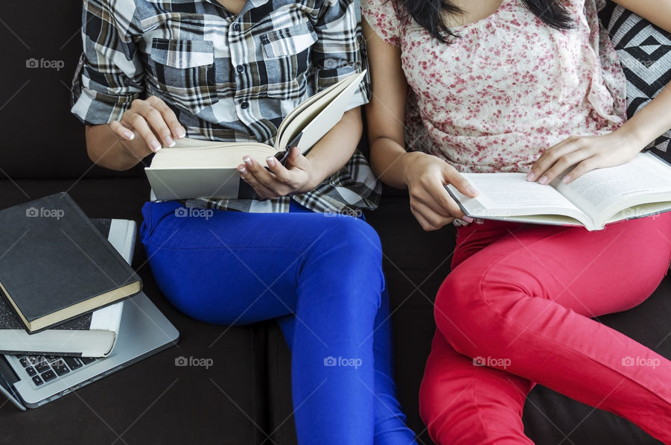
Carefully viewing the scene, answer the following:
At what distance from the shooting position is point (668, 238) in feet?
3.57

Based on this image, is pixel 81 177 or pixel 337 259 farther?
pixel 81 177

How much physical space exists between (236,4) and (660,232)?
835 mm

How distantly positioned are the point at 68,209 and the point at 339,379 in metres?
0.59

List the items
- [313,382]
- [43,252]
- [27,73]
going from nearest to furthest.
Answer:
1. [313,382]
2. [43,252]
3. [27,73]

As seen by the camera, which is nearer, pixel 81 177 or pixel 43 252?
pixel 43 252

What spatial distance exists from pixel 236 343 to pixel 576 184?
62cm

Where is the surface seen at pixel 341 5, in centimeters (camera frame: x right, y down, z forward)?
(1, -40, 114)

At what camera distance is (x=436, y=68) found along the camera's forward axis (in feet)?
3.76

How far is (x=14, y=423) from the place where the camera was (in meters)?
0.90

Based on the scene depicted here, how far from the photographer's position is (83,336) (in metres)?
0.98

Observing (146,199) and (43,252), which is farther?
(146,199)

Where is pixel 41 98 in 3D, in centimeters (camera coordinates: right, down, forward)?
(-62, -26, 131)

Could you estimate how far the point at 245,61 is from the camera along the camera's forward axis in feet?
3.61

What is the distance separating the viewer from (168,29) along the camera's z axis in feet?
3.52

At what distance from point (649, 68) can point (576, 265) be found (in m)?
0.43

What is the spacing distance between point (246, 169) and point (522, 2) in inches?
23.3

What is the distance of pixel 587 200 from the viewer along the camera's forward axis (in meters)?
0.96

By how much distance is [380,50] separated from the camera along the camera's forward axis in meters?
1.21

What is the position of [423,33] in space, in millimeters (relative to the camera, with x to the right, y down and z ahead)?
(161, -347, 1151)

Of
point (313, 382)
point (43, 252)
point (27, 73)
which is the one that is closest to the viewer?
point (313, 382)

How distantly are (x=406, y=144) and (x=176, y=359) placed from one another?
0.67 metres

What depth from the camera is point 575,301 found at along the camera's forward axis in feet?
3.31
